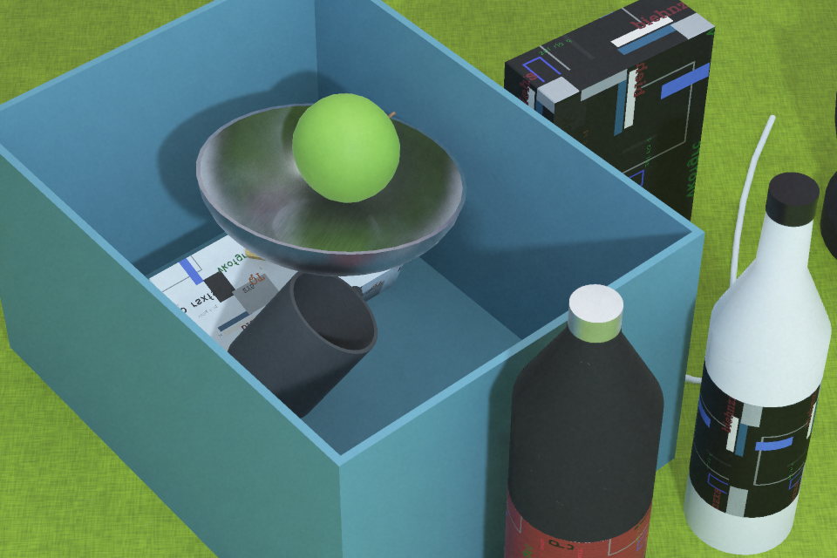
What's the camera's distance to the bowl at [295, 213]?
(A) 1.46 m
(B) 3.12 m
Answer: (A) 1.46 m
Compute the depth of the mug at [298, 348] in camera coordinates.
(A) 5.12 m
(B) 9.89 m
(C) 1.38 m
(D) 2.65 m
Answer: (C) 1.38 m
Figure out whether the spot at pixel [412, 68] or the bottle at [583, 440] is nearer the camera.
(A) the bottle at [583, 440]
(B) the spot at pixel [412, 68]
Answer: (A) the bottle at [583, 440]
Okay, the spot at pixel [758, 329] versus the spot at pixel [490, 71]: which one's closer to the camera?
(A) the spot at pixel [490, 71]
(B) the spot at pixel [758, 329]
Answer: (B) the spot at pixel [758, 329]
